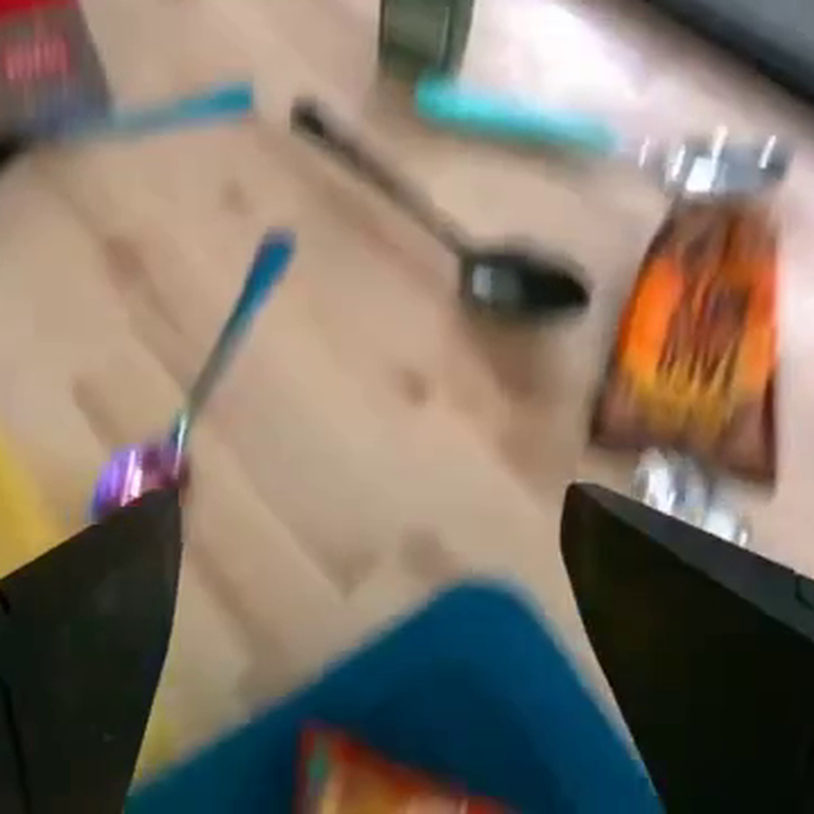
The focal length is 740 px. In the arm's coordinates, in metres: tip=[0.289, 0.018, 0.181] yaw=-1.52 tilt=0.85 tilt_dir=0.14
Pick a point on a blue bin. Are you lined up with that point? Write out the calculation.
Blue bin: at (462, 693)
Going straight down, the gripper lands at: (398, 685)
Gap right in the picture ~ 0.024 m
Gap up in the picture ~ -0.003 m
Picture right, in the arm's axes = (cos(yaw), sin(yaw)) = (cos(-1.52), sin(-1.52)) = (0.051, -0.999)
Picture up, in the arm's axes = (-sin(yaw), cos(yaw)) = (0.999, 0.051)
Move = gap right * picture right + gap up * picture up = 0.024 * (0.051, -0.999) + (-0.003) * (0.999, 0.051) = (-0.002, -0.024) m
New position = tip + move = (0.289, 0.018) + (-0.002, -0.024) = (0.287, -0.006) m
Distance to move = sqrt((-0.002)**2 + (-0.024)**2) = 0.024 m
Lined up (within 0.02 m)? 0.024 >= 0.02, so no
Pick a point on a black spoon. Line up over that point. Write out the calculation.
Black spoon: at (516, 283)
Going straight down, the gripper lands at: (398, 685)
Gap right in the picture ~ 0.063 m
Gap up in the picture ~ 0.175 m
Picture right, in the arm's axes = (cos(yaw), sin(yaw)) = (cos(-1.52), sin(-1.52)) = (0.051, -0.999)
Picture up, in the arm's axes = (-sin(yaw), cos(yaw)) = (0.999, 0.051)
Move = gap right * picture right + gap up * picture up = 0.063 * (0.051, -0.999) + 0.175 * (0.999, 0.051) = (0.178, -0.054) m
New position = tip + move = (0.289, 0.018) + (0.178, -0.054) = (0.467, -0.036) m
Distance to move = sqrt(0.178**2 + (-0.054)**2) = 0.186 m
Already lined up (within 0.02 m)? 0.186 >= 0.02, so no
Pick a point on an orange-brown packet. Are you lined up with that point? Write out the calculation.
Orange-brown packet: at (688, 392)
Going straight down, the gripper lands at: (398, 685)
Gap right in the picture ~ 0.131 m
Gap up in the picture ~ 0.117 m
Picture right, in the arm's axes = (cos(yaw), sin(yaw)) = (cos(-1.52), sin(-1.52)) = (0.051, -0.999)
Picture up, in the arm's axes = (-sin(yaw), cos(yaw)) = (0.999, 0.051)
Move = gap right * picture right + gap up * picture up = 0.131 * (0.051, -0.999) + 0.117 * (0.999, 0.051) = (0.124, -0.125) m
New position = tip + move = (0.289, 0.018) + (0.124, -0.125) = (0.413, -0.107) m
Distance to move = sqrt(0.124**2 + (-0.125)**2) = 0.176 m
Lined up (within 0.02 m)? 0.176 >= 0.02, so no
